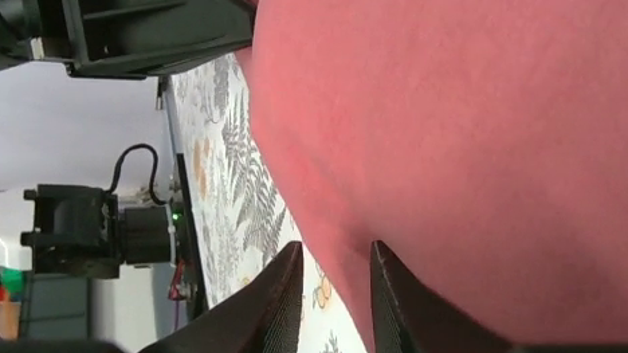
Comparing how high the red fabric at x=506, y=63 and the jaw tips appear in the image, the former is higher.
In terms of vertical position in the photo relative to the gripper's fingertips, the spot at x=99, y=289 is further down.
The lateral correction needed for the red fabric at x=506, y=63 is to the right.
